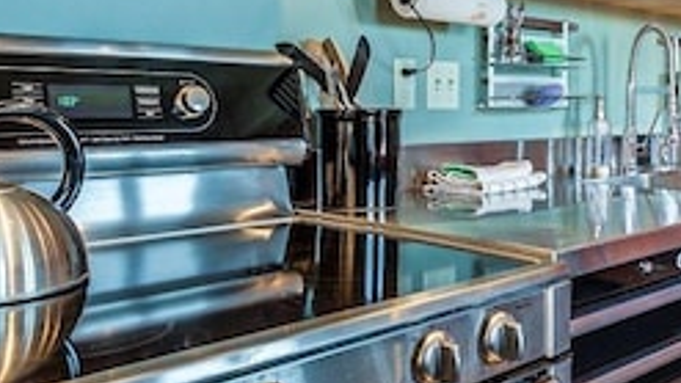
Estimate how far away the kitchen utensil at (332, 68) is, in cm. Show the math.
Edge pixels: (316, 36), (342, 108)
True size: about 15.2 cm
Apparent size = sqrt((342 - 316)^2 + (108 - 36)^2) = 77 px
Focal length: about 830 px
Distance from the camera = focal length * true size / apparent size = 830 * 15.2 / 77 = 163.8 cm
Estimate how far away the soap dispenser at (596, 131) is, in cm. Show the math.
Edge pixels: (598, 94), (598, 179)
True size: about 25.3 cm
Apparent size = 179 - 94 = 85 px
Distance from the camera = focal length * true size / apparent size = 830 * 25.3 / 85 = 247.0 cm
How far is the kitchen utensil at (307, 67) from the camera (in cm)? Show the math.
Edge pixels: (280, 42), (343, 103)
True size: about 16.9 cm
Apparent size = sqrt((343 - 280)^2 + (103 - 42)^2) = 88 px
Distance from the camera = focal length * true size / apparent size = 830 * 16.9 / 88 = 159.4 cm
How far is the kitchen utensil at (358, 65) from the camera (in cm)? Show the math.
Edge pixels: (367, 37), (347, 101)
True size: about 13.8 cm
Apparent size = sqrt((367 - 347)^2 + (101 - 37)^2) = 67 px
Distance from the camera = focal length * true size / apparent size = 830 * 13.8 / 67 = 171.0 cm
